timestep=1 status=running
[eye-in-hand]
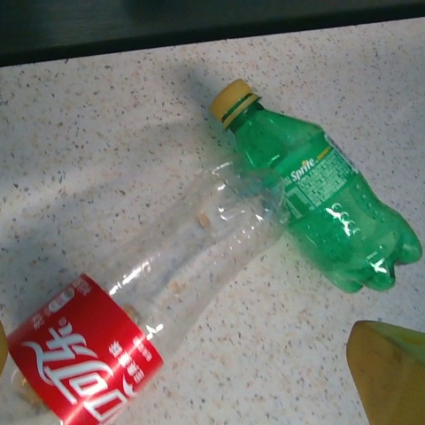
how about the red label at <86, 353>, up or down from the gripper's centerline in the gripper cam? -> Down
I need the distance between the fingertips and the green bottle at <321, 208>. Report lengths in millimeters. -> 148 millimetres
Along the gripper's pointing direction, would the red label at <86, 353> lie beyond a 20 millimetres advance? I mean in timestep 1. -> Yes
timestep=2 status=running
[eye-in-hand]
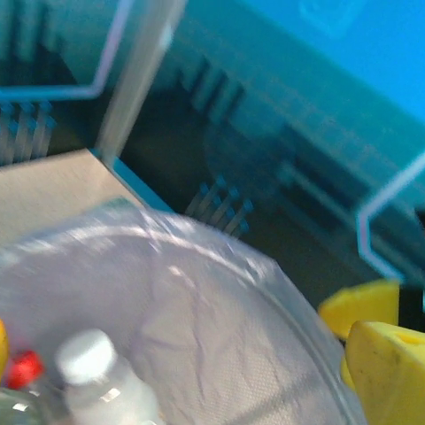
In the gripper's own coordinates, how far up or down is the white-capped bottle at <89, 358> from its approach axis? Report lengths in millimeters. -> 130 millimetres down
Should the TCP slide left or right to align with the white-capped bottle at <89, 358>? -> Left
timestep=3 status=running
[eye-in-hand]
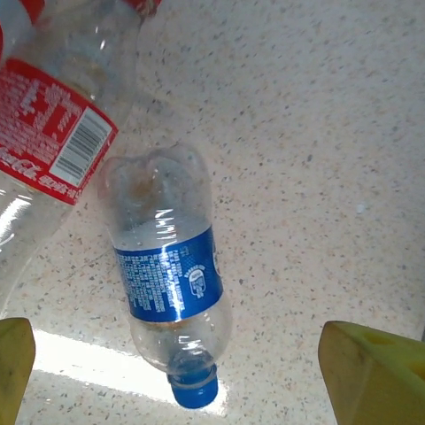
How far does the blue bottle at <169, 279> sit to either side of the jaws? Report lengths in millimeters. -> 3 millimetres to the left
